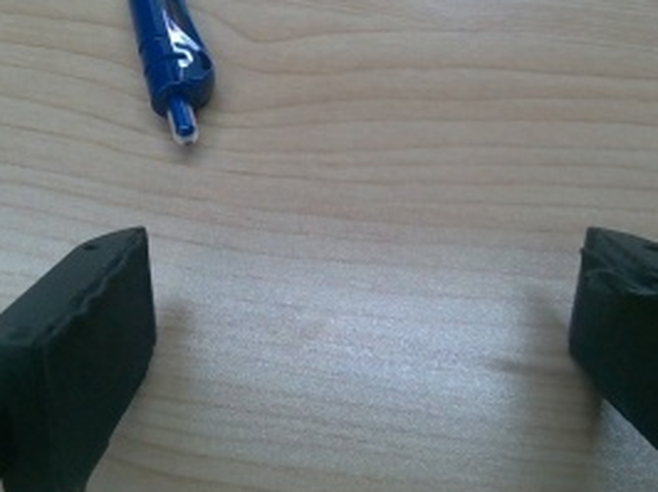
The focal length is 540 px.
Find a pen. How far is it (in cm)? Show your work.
Position in the image: (166, 35)
Edges: (136, 41), (196, 27)
Span in the image = sqrt((196 - 136)^2 + (41 - 27)^2) = 62 px
Real span ≈ 1.5 cm
Depth = focal length * real span / span in the image = 540 * 1.5 / 62 = 13.1 cm
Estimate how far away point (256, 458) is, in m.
0.095
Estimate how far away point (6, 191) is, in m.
0.119
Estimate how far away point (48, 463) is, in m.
0.062
